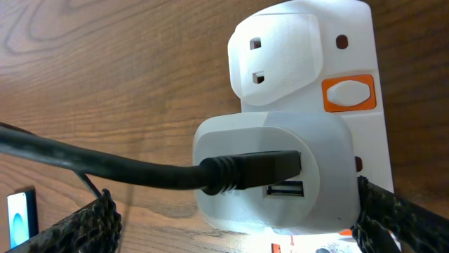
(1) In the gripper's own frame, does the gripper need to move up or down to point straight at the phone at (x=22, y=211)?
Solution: down
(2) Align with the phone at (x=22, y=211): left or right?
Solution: left
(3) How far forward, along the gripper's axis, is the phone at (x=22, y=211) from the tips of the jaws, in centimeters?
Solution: 15.7 centimeters
